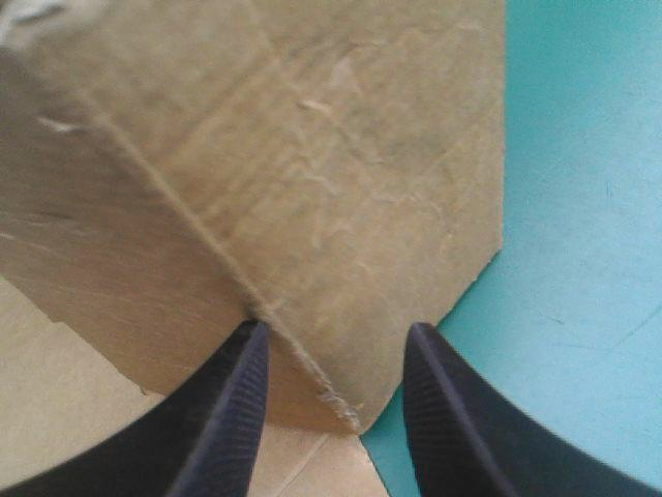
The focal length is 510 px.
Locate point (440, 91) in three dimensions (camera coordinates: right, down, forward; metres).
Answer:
(0.030, -0.036, 0.139)

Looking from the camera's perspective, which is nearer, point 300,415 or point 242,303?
point 242,303

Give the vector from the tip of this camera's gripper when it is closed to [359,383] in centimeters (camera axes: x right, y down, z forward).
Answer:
(0.9, 2.2, 5.3)

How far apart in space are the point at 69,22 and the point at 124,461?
59mm

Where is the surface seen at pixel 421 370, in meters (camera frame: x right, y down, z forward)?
(0.018, 0.029, 0.102)

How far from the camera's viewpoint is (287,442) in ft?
0.695

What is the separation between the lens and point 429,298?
0.635ft

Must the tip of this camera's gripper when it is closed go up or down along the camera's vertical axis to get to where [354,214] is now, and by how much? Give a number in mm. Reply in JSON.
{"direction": "up", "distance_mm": 35}

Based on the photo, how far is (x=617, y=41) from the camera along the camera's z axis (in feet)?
0.841

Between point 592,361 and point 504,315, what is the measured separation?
0.035m

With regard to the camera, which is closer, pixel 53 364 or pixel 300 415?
pixel 300 415

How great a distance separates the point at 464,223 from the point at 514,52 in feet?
0.441

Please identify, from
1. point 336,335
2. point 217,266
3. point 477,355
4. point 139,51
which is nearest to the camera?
point 139,51

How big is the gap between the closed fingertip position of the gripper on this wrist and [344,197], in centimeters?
3.9

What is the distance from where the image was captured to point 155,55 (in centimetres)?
8.1

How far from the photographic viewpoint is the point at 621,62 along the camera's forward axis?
25.0cm

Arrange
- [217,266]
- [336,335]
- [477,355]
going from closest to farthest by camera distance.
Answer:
[217,266] < [336,335] < [477,355]

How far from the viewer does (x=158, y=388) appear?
0.229 m

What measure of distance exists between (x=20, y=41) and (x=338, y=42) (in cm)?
5.8

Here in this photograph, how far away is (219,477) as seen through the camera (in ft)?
0.250

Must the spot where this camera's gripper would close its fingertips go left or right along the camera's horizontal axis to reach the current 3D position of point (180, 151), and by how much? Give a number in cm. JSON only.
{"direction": "left", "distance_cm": 2.8}

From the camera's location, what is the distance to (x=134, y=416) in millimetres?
241

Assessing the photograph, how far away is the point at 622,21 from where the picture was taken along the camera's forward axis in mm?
261

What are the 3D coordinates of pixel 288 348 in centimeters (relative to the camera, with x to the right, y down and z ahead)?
(-1.1, 3.3, 13.6)

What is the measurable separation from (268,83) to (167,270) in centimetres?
5.0

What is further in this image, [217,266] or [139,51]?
[217,266]

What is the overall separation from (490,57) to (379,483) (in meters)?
0.155
